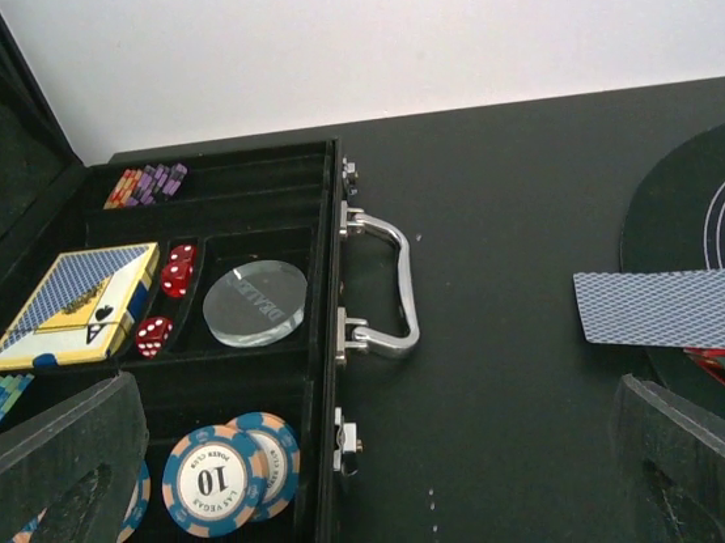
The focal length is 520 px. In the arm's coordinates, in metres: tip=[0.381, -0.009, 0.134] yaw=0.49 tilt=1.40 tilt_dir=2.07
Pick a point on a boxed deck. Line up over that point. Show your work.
Boxed deck: at (73, 304)
Going straight down, the gripper lands: below the picture
Error right in the picture: about -0.183 m
Error up in the picture: about 0.152 m
Picture right, in the arm's axes = (cos(yaw), sin(yaw)) = (cos(0.49), sin(0.49)) = (0.882, 0.471)
Picture up, in the arm's axes = (-sin(yaw), cos(yaw)) = (-0.471, 0.882)
Move = error right * picture right + error up * picture up = -0.183 * (0.882, 0.471) + 0.152 * (-0.471, 0.882) = (-0.233, 0.048) m
Target = tip + move = (0.381, -0.009) + (-0.233, 0.048) = (0.148, 0.039) m
Distance to move = sqrt((-0.233)^2 + 0.048^2) = 0.238 m
Lined up before the move (within 0.02 m)? 0.238 >= 0.02, so no
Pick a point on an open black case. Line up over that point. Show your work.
Open black case: at (326, 367)
Going straight down, the gripper lands: below the picture
Error right in the picture: about -0.031 m
Error up in the picture: about 0.090 m
Picture right, in the arm's axes = (cos(yaw), sin(yaw)) = (cos(0.49), sin(0.49)) = (0.882, 0.471)
Picture up, in the arm's axes = (-sin(yaw), cos(yaw)) = (-0.471, 0.882)
Move = error right * picture right + error up * picture up = -0.031 * (0.882, 0.471) + 0.090 * (-0.471, 0.882) = (-0.070, 0.065) m
Target = tip + move = (0.381, -0.009) + (-0.070, 0.065) = (0.311, 0.056) m
Distance to move = sqrt((-0.070)^2 + 0.065^2) = 0.096 m
Lined up before the move (within 0.02 m)? 0.096 >= 0.02, so no
